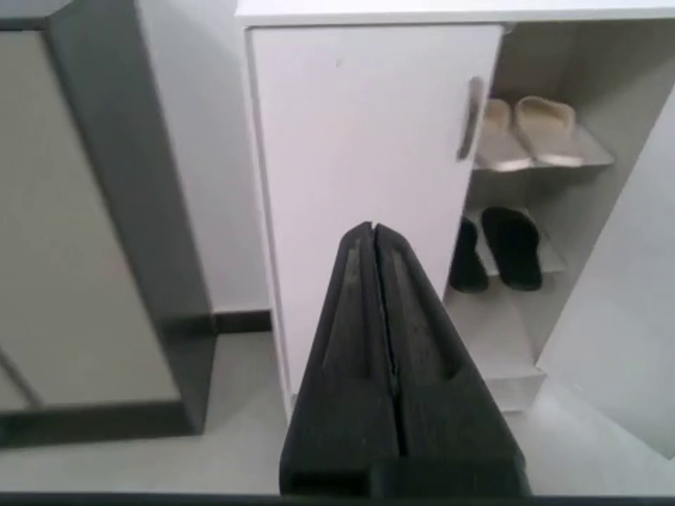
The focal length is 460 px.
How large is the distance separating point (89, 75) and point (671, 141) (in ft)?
2.12

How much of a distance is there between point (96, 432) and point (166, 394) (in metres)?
0.20

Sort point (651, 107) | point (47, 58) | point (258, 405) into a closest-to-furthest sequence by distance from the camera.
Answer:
point (47, 58) < point (651, 107) < point (258, 405)

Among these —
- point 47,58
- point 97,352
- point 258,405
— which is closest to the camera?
point 47,58

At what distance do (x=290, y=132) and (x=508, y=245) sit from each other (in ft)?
1.46

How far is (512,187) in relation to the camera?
0.85 m

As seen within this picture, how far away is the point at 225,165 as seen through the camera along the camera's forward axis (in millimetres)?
774

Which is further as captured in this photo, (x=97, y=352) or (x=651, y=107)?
(x=97, y=352)

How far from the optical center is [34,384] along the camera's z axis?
70.7 centimetres

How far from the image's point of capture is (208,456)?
0.83 meters

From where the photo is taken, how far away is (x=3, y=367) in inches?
26.67

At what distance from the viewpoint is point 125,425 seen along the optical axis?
0.82 meters

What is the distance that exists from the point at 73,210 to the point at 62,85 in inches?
5.67

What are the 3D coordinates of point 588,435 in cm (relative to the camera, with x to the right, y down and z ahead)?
(48.8, 35.3, 87.7)

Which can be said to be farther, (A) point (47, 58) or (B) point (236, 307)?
(B) point (236, 307)

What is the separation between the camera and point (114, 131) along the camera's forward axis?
52.9 centimetres

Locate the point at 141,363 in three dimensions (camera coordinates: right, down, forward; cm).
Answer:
(-30.0, 16.9, 69.6)

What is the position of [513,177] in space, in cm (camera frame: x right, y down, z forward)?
(32.2, -13.7, 83.5)

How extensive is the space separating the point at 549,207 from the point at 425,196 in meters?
0.35

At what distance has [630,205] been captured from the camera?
58.8cm

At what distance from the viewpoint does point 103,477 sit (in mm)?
797

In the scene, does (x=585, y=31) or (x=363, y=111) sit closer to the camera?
(x=363, y=111)

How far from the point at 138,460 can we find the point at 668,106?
3.153 ft
